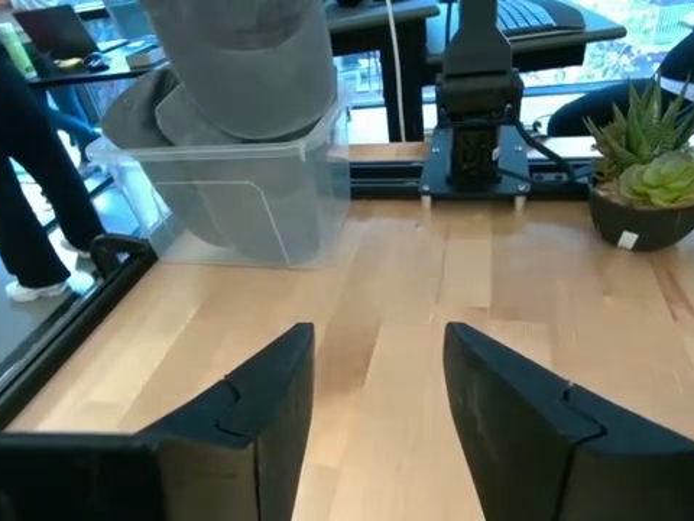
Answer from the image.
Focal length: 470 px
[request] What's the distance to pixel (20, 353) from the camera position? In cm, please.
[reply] 175.6
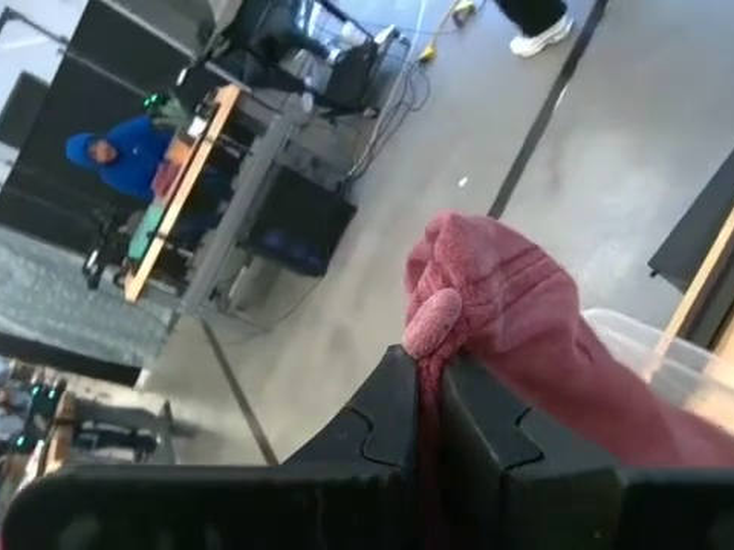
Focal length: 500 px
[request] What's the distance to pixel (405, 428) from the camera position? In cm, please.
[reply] 6.7
